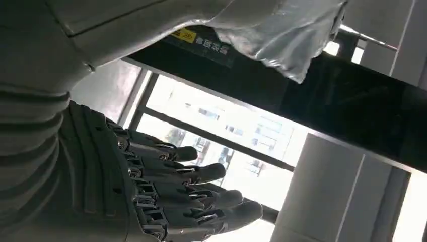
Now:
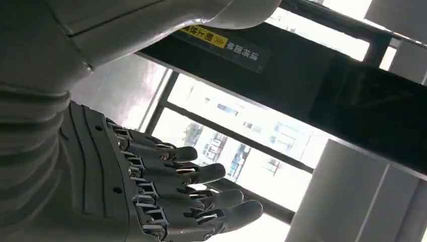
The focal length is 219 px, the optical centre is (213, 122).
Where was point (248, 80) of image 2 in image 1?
[220, 76]
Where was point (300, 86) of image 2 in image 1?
[273, 80]
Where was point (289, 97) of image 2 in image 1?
[263, 91]
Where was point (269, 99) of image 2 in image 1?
[242, 93]
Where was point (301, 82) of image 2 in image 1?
[273, 76]
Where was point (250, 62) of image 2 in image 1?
[219, 56]
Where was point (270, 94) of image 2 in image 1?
[243, 89]
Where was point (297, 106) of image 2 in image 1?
[271, 100]
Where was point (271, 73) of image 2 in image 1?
[243, 67]
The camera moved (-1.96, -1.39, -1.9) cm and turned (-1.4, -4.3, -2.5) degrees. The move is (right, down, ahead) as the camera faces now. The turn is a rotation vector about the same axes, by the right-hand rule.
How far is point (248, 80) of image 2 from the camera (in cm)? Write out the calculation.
In image 1: (220, 76)
Lens distortion: small
With the camera's turn undone = (220, 76) rotated by (1.4, 4.3, 2.5) degrees = (239, 71)
Disparity in x = 239 - 248 = -9 px, too small to triangulate
Depth ≈ 39.6 cm
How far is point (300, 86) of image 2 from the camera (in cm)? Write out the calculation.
In image 1: (273, 80)
Lens distortion: small
With the camera's turn undone = (273, 80) rotated by (1.4, 4.3, 2.5) degrees = (293, 76)
Disparity in y = 76 - 86 = -10 px
Pixels from centre = 76 - 122 = -46 px
Depth = (focal length × move down - pixels from centre × move ahead) / disparity = (219 × (-1.39) - (-46) × (-1.9)) / (-10) = (-304.41 - 87.4) / (-10) = -391.81 / (-10) = 39.2 cm
